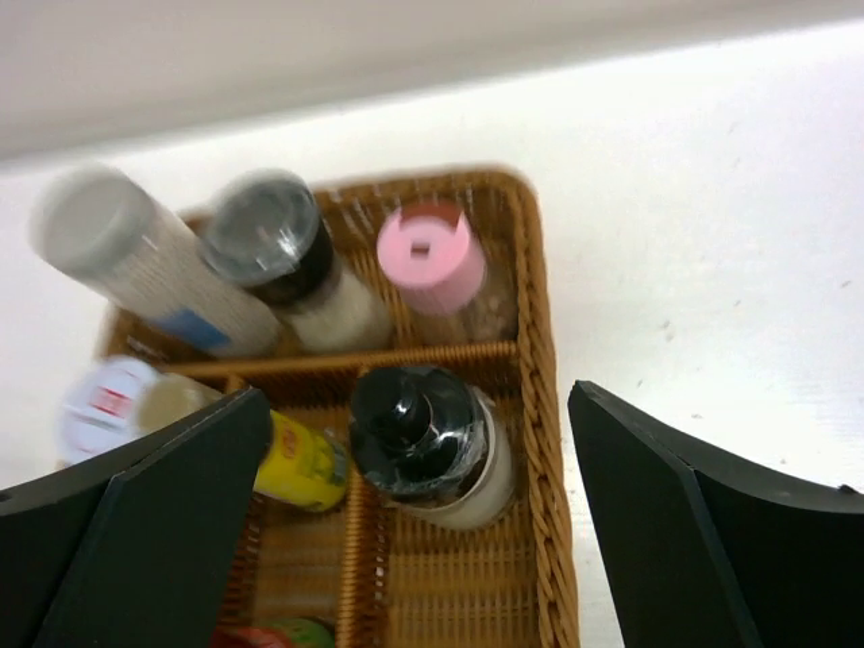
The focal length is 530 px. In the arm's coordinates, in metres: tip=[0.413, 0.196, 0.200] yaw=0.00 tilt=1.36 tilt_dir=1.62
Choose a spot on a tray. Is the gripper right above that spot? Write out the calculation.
Tray: pixel (400, 581)
Spot straight below the gripper: (462, 454)
Error right in the picture ≈ -0.059 m
Error up in the picture ≈ -0.040 m
Picture right, in the arm's axes = (cos(yaw), sin(yaw)) = (cos(0.00), sin(0.00)) = (1.000, 0.000)
Picture up, in the arm's axes = (-sin(yaw), cos(yaw)) = (0.000, 1.000)
Move = error right × picture right + error up × picture up = -0.059 × (1.000, 0.000) + (-0.040) × (0.000, 1.000) = (-0.059, -0.040) m
New position = tip + move = (0.413, 0.196) + (-0.059, -0.040) = (0.354, 0.156) m
Distance to move = √((-0.059)² + (-0.040)²) = 0.071 m
Lined up (within 0.02 m)? 0.071 ≥ 0.02, so no
